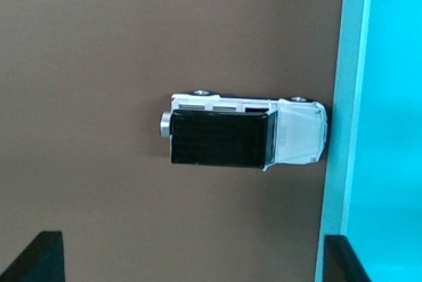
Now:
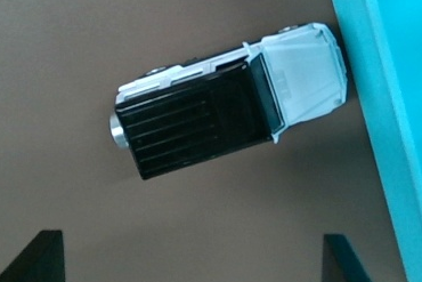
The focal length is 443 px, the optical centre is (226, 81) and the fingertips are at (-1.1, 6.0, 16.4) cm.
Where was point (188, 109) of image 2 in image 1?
[219, 129]
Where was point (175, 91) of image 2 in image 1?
[215, 115]
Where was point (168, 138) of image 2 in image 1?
[198, 143]
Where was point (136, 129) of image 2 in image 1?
[181, 129]
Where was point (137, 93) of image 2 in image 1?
[188, 105]
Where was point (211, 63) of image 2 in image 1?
[242, 104]
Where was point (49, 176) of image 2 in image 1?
[97, 134]
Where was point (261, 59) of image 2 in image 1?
[276, 115]
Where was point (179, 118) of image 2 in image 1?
[211, 132]
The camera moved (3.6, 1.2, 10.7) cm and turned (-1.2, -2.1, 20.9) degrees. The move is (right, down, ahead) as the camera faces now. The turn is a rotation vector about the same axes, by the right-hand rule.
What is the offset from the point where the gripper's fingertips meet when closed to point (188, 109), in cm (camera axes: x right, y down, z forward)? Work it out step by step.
Same point in image 1: (219, 129)
Lens distortion: small
Corrected for the turn = (219, 129) rotated by (1.2, 2.1, -20.9) degrees = (251, 116)
Parallax in x = 251 - 188 = 63 px
Pixels from centre = 251 - 226 = 25 px
Depth = (focal length × move right - pixels from centre × move ahead) / parallax = (443 × 3.6 - 25 × 10.7) / 63 = (1594.8 - 267.5) / 63 = 1327.3 / 63 = 21.1 cm
Right of the camera = (x - centre x) × depth / focal length = (188 - 226) × 21.1 / 443 = -1.8 cm
Down from the camera = (y - centre y) × depth / focal length = (109 - 81) × 21.1 / 443 = 1.3 cm
From the fingertips = (right, down, depth) - fingertips = (-1.8, 1.3, 21.1) - (-1.1, 6.0, 16.4) = (-0.7, -4.7, 4.7) cm
Would the fingertips close on that exact spot? no
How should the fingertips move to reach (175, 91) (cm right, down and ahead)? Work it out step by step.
Same point in image 1: (215, 115)
Lens distortion: small
Corrected for the turn = (215, 115) rotated by (1.2, 2.1, -20.9) degrees = (242, 105)
Parallax in x = 242 - 175 = 67 px
Pixels from centre = 242 - 226 = 16 px
Depth = (focal length × move right - pixels from centre × move ahead) / parallax = (443 × 3.6 - 16 × 10.7) / 67 = (1594.8 - 171.2) / 67 = 1423.6 / 67 = 21.2 cm
Right of the camera = (x - centre x) × depth / focal length = (175 - 226) × 21.2 / 443 = -2.4 cm
Down from the camera = (y - centre y) × depth / focal length = (91 - 81) × 21.2 / 443 = 0.5 cm
From the fingertips = (right, down, depth) - fingertips = (-2.4, 0.5, 21.2) - (-1.1, 6.0, 16.4) = (-1.3, -5.5, 4.8) cm
Would the fingertips close on that exact spot? no
